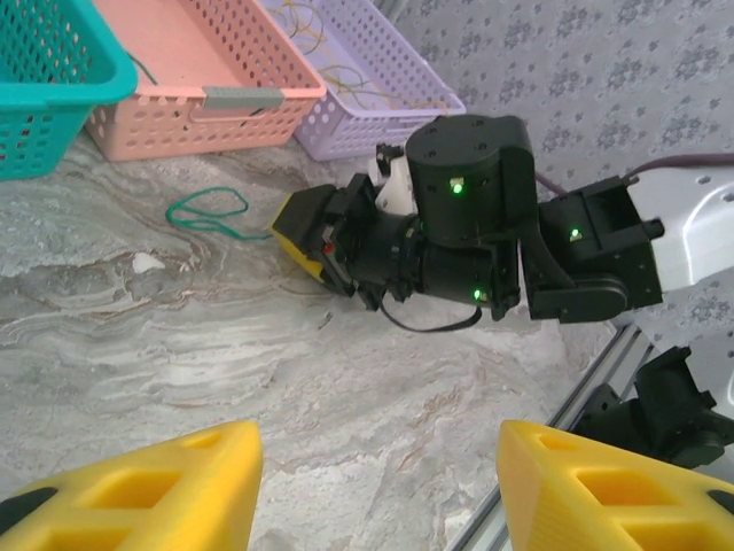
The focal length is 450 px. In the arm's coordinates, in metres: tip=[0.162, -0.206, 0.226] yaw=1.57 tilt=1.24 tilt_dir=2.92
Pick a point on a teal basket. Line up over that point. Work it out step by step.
Teal basket: at (64, 66)
Going straight down, the gripper lands: below the picture
Error right in the picture ~ -0.164 m
Error up in the picture ~ 0.276 m
Picture right, in the arm's axes = (cos(yaw), sin(yaw)) = (cos(1.57), sin(1.57)) = (0.001, 1.000)
Picture up, in the arm's axes = (-sin(yaw), cos(yaw)) = (-1.000, 0.001)
Move = error right * picture right + error up * picture up = -0.164 * (0.001, 1.000) + 0.276 * (-1.000, 0.001) = (-0.276, -0.164) m
Target = tip + move = (0.162, -0.206) + (-0.276, -0.164) = (-0.114, -0.370) m
Distance to move = sqrt((-0.276)**2 + (-0.164)**2) = 0.321 m
Lined up before moving (within 0.02 m)? 0.321 >= 0.02, so no
